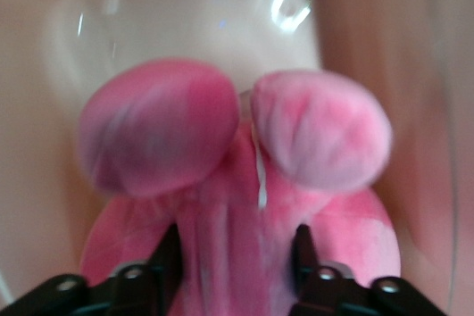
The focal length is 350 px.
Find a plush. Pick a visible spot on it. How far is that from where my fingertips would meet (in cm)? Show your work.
Where the fingertips would meet: at (241, 245), depth ≈ 16.4 cm
Plush: at (316, 128), depth ≈ 15.5 cm
Forward = object depth - fingertip depth = 15.5 - 16.4 = -0.9 cm
Right of the fingertips ≈ 3.4 cm
Down from the fingertips ≈ -5.6 cm
Straight-line distance = sqrt(forward^2 + right^2 + down^2) = sqrt((-0.9)^2 + 3.4^2 + (-5.6)^2) = 6.6 cm
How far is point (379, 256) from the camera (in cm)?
16.2
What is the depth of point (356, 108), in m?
0.16
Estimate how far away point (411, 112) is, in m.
0.26
